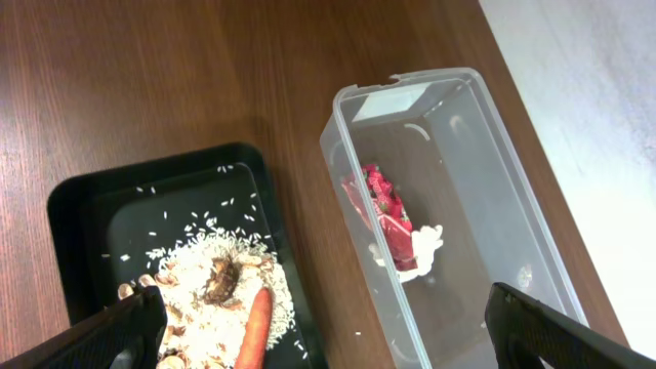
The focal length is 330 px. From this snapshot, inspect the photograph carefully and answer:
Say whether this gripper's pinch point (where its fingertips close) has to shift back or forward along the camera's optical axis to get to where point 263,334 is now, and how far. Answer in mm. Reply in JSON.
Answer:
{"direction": "forward", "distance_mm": 223}

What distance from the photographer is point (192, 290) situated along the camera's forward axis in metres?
0.313

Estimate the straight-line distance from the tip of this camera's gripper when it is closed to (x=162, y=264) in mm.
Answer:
282

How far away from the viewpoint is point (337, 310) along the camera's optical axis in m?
0.364

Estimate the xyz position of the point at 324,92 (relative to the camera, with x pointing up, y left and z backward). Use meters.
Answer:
(0.120, 0.006, -0.430)

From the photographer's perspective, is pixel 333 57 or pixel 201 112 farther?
pixel 333 57

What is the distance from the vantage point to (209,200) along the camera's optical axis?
1.151 feet

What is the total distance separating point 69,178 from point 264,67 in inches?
9.48

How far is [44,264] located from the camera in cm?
29.9

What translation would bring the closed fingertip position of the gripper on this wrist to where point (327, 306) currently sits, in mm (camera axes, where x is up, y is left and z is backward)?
(-98, 1, -267)

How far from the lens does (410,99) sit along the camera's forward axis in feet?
1.318

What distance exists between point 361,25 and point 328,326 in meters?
0.403

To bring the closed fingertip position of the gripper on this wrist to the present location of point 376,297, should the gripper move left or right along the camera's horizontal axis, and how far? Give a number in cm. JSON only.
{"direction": "right", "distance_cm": 5.4}

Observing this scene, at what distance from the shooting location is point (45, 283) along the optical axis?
0.969 ft

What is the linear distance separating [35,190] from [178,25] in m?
0.236

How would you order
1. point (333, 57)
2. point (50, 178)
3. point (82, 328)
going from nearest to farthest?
point (82, 328), point (50, 178), point (333, 57)

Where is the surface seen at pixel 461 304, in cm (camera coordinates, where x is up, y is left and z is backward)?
(-14.7, -16.4, -40.9)

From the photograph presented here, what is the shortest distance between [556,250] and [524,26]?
35.2 cm

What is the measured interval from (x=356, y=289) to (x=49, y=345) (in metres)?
0.336

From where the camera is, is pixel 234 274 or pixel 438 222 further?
pixel 438 222

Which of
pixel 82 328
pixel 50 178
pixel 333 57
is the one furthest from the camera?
pixel 333 57

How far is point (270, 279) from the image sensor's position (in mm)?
344

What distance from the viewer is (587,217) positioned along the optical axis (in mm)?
481

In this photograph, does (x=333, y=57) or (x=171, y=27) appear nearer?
(x=171, y=27)

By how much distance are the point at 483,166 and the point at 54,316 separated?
46.2 centimetres

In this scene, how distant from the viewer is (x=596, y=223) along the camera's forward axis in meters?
0.472

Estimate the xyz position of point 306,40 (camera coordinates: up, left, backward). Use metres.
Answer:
(0.194, 0.029, -0.443)
